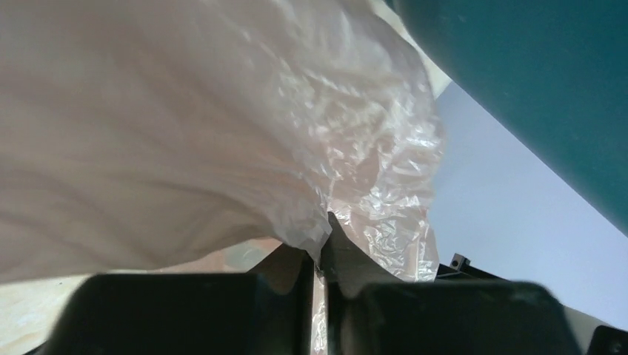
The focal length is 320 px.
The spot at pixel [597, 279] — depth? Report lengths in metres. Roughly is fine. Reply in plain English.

The distance between the lens and the spot at pixel [597, 279] is 0.64 m.

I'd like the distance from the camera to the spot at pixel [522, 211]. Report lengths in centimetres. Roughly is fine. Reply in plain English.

The depth of the spot at pixel [522, 211] is 71 cm.

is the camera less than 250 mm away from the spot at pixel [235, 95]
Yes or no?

Yes

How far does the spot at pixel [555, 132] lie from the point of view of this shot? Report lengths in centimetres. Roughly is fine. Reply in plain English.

The spot at pixel [555, 132] has a depth from the camera of 15 cm.

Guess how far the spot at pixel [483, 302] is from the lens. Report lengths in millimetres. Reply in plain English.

The spot at pixel [483, 302] lies at roughly 31 mm from the camera.

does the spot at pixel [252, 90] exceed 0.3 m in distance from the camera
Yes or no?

No

